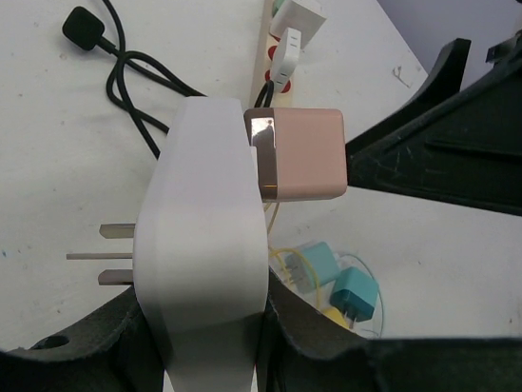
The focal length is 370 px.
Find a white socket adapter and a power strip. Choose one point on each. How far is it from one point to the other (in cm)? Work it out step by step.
White socket adapter: at (300, 13), depth ≈ 46.3 cm
Power strip: at (267, 42), depth ≈ 49.3 cm
Offset in the image plane ≈ 4.6 cm
Depth offset = 49.3 - 46.3 = 3.0 cm
Total distance = √(offset in the image plane² + depth offset²) = √(4.6² + 3.0²) = 5.5 cm
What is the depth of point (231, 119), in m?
0.14
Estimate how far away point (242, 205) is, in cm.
9.0
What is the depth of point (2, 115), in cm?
33.6
